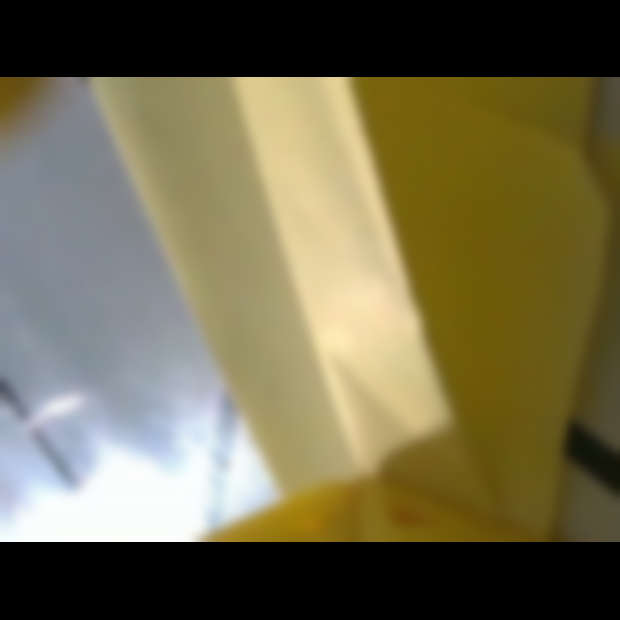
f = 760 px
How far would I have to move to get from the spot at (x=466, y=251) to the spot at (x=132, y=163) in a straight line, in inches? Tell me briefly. Around 2.5 inches, point to point.
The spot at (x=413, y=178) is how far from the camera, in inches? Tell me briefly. Somewhere near 2.9 inches.
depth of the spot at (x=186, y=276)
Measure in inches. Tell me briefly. Looks like 4.5 inches.
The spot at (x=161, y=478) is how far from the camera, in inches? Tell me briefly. That's 5.6 inches.
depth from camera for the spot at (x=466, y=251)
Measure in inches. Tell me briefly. Somewhere near 2.9 inches.
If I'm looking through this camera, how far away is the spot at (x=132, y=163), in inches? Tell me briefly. Looks like 4.6 inches.
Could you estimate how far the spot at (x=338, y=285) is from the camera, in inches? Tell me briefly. Around 3.4 inches.
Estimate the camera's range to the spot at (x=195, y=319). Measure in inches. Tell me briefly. I'd say 4.6 inches.
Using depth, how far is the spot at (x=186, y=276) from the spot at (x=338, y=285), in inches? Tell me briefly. roughly 1.4 inches
